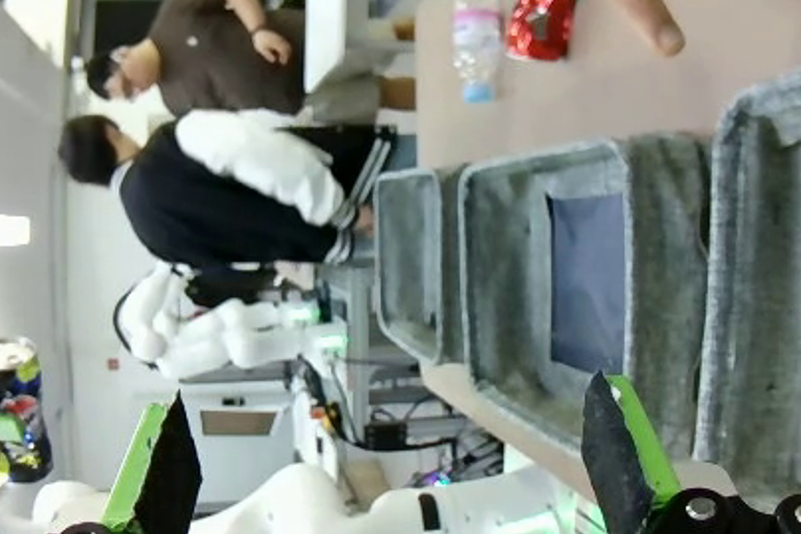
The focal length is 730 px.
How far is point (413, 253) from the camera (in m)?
1.044
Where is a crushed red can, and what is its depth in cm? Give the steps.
Position in the image: (538, 34)
Edge pixels: (515, 7), (572, 19)
Span in pixels = √((572 - 515)² + (19 - 7)²) = 58 px
Real span ≈ 5.3 cm
Depth = focal length × real span / span in pixels = 730 × 5.3 / 58 = 66.7 cm
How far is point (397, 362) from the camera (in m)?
2.379
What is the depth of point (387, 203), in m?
1.034
